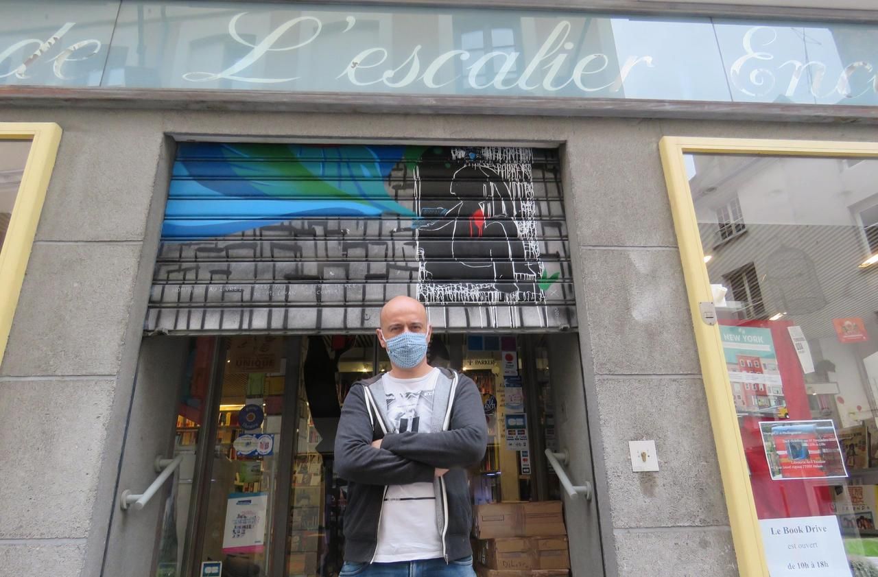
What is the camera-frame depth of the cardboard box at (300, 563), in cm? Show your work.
Opposite edges: (287, 564), (318, 564)
Real size parallel to the image plane ~ 28.3 cm
Size in pixels = 318 - 287 = 31 px
Focal length ~ 540 px
Depth = focal length * real size / size in pixels = 540 * 28.3 / 31 = 493.0 cm
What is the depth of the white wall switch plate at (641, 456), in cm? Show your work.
Opposite edges: (643, 440), (643, 472)
Real size parallel to the image plane ~ 18.7 cm
Size in pixels = 472 - 440 = 32 px
Depth = focal length * real size / size in pixels = 540 * 18.7 / 32 = 315.6 cm
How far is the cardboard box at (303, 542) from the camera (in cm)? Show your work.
Opposite edges: (290, 541), (318, 541)
Real size parallel to the image plane ~ 26.9 cm
Size in pixels = 318 - 290 = 28 px
Depth = focal length * real size / size in pixels = 540 * 26.9 / 28 = 518.8 cm
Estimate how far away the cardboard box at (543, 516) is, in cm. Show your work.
Opposite edges: (521, 518), (563, 518)
Real size parallel to the image plane ~ 35.3 cm
Size in pixels = 563 - 521 = 42 px
Depth = focal length * real size / size in pixels = 540 * 35.3 / 42 = 453.9 cm
